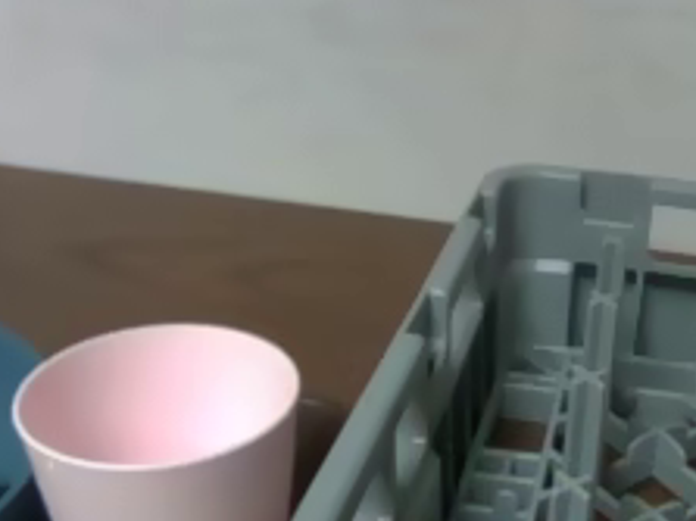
I need to know: is the spot at pixel (432,82) over 0.3 m from the camera? Yes
I need to know: is the spot at pixel (135,260) over 0.31 m from the camera? Yes
I need to know: is the spot at pixel (644,223) over 0.5 m from the camera? No
I need to know: is the spot at pixel (382,7) over 1 m from the camera? No
I need to know: is the spot at pixel (382,516) over 0.1 m from the camera? Yes
I need to know: is the spot at pixel (348,113) over 1 m from the camera? No
